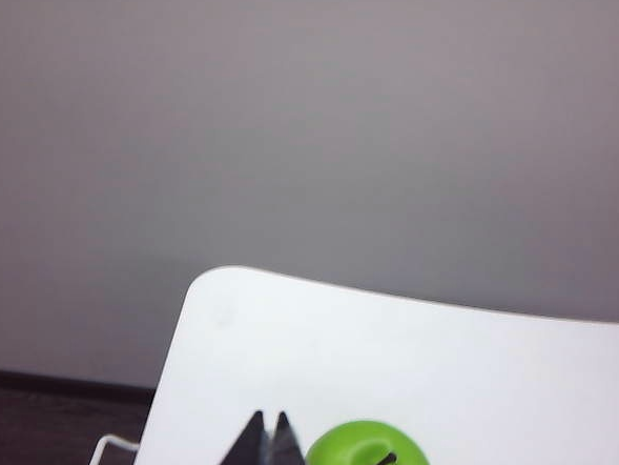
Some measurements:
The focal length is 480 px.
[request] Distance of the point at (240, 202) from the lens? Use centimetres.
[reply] 83.8 cm
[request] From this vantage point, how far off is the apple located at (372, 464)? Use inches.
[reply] 10.4 in
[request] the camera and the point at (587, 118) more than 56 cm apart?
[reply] yep
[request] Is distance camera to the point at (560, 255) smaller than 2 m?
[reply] yep
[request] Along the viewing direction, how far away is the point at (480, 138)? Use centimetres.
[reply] 77.2 cm
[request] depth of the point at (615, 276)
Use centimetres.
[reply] 90.5 cm
